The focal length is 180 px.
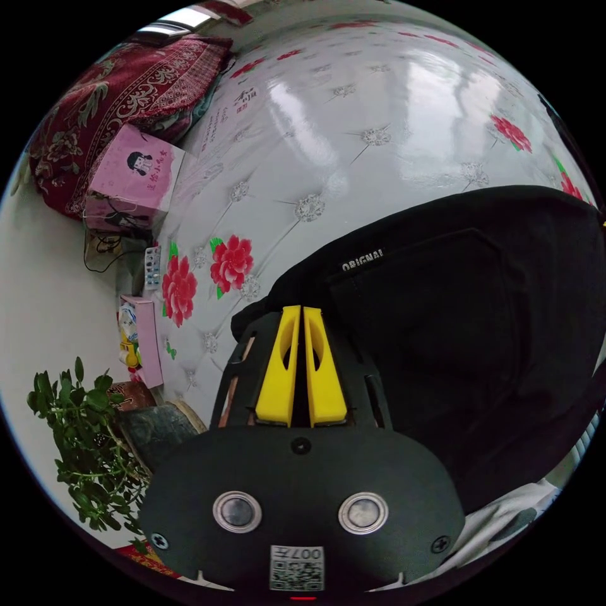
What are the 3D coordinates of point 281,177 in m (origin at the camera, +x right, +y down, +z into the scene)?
(-0.025, -0.146, 0.165)

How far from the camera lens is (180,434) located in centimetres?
21.1

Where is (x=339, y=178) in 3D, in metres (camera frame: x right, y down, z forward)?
(0.033, -0.124, 0.142)

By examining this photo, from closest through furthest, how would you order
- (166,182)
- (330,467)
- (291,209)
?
(330,467) → (291,209) → (166,182)

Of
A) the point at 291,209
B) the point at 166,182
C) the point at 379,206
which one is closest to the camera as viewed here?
the point at 379,206

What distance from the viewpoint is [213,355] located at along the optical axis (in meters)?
0.223

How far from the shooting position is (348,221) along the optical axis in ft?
0.470

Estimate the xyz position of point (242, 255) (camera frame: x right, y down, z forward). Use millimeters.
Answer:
(-71, -61, 190)

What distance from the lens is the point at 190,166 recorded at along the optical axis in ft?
0.788

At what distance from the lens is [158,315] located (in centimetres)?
29.6

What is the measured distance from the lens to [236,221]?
192 millimetres

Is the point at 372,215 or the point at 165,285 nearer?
the point at 372,215

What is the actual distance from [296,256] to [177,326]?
0.247 metres

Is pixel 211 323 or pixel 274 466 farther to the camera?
pixel 211 323

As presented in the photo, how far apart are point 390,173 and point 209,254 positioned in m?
0.231

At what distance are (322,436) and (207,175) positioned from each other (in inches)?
13.69

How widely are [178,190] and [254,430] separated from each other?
41.7cm

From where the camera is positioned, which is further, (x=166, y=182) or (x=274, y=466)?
(x=166, y=182)

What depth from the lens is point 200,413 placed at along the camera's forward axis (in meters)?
0.263

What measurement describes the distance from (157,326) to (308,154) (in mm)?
409

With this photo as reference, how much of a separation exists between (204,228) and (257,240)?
10.6 centimetres

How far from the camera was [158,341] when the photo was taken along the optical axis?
0.309 metres

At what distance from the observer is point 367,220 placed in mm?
137
